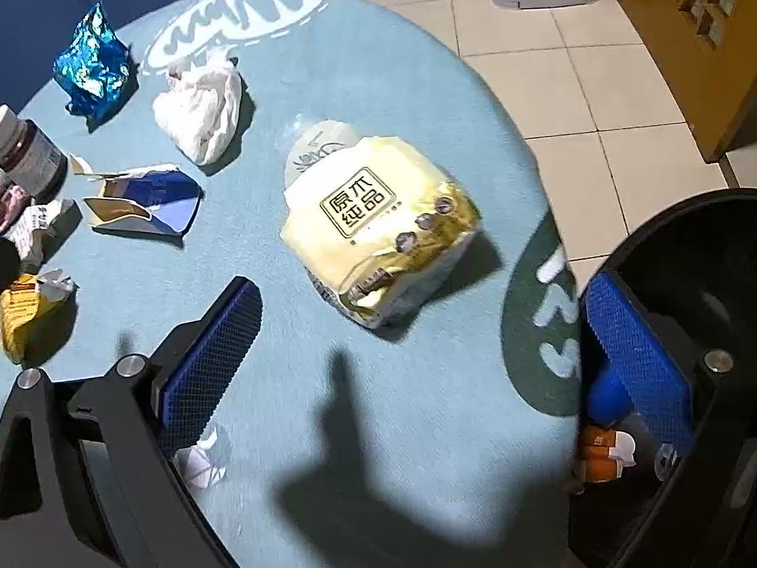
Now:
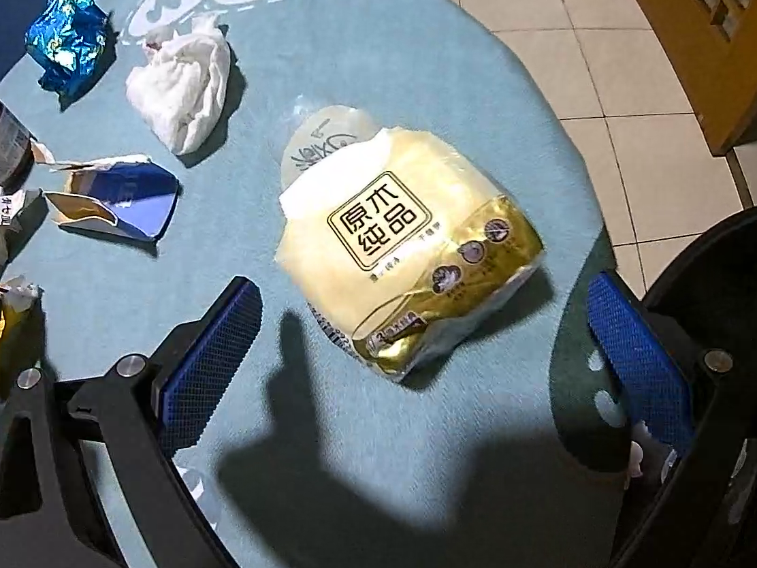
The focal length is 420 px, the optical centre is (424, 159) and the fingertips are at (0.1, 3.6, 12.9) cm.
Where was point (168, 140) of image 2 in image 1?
[192, 153]
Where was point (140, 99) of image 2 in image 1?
[166, 120]
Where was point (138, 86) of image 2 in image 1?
[163, 110]
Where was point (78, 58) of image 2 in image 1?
[105, 87]
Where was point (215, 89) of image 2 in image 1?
[230, 111]
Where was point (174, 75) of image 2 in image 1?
[195, 100]
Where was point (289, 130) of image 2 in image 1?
[291, 141]
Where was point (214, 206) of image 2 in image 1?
[231, 206]
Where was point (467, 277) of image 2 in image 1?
[421, 240]
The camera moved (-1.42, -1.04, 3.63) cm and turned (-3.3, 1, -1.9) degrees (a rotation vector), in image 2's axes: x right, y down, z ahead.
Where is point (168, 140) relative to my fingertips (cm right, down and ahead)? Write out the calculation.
Match in image 1: (192, 153)
Lens distortion: significant, but it mostly cancels in the depth
Without the rotation = (192, 153) rotated by (3.3, -1, 1.9) degrees = (182, 121)
Shift in y = 121 - 140 = -19 px
Pixels from centre = 121 - 159 = -38 px
Depth = (focal length * move down - pixels from centre * move ahead) / shift = (420 * (-1.04) - (-38) * 3.63) / (-19) = (-436.8 - (-137.94)) / (-19) = -298.86 / (-19) = 15.7 cm
Right of the camera: about -11.1 cm
Down from the camera: about -0.8 cm
From the fingertips = (right, down, depth) - fingertips = (-11.1, -0.8, 15.7) - (0.1, 3.6, 12.9) = (-11.2, -4.4, 2.8) cm
Would the fingertips close on that exact spot? no
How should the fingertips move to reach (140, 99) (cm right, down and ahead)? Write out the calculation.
Match in image 1: (166, 120)
Lens distortion: too large to triangulate
Depth by eye: about 15.9 cm
Right of the camera: about -13.0 cm
Down from the camera: about -2.8 cm
From the fingertips = (right, down, depth) - fingertips = (-13.0, -2.8, 15.9) - (0.1, 3.6, 12.9) = (-13.1, -6.4, 3.0) cm
Would the fingertips close on that exact spot? no
